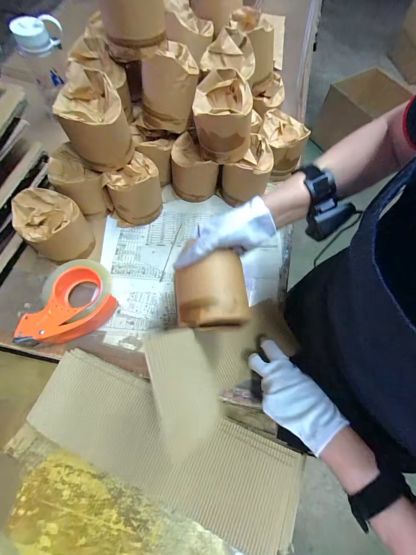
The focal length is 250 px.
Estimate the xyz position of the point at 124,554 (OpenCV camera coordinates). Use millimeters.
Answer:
(-115, 381, 341)

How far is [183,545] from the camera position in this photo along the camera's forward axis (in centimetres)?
35.0

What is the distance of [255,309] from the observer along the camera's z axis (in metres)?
0.483

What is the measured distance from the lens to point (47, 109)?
2.145 ft

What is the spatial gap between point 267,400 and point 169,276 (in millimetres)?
281

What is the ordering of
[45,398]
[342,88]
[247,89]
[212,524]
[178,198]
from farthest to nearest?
[342,88]
[178,198]
[247,89]
[45,398]
[212,524]

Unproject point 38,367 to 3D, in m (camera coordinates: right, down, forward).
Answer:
(-0.293, 0.156, 0.429)

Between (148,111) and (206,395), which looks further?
(148,111)

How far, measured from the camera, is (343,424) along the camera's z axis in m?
0.310

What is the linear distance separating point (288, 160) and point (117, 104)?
1.198ft

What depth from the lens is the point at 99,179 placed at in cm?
47.5

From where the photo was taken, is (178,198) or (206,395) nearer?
(206,395)

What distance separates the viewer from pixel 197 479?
357 mm

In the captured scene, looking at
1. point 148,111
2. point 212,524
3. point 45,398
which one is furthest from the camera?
point 148,111

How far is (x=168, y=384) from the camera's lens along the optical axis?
424 millimetres

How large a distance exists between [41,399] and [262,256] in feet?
1.520

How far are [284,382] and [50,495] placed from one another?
0.378 meters

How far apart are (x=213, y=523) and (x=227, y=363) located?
8.18 inches

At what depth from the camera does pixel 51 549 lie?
0.339 m

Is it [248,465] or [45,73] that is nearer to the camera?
[248,465]

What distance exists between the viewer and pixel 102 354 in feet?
1.437

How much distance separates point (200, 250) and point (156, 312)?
0.661ft

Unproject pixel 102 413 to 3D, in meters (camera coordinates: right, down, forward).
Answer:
(-0.161, 0.207, 0.378)
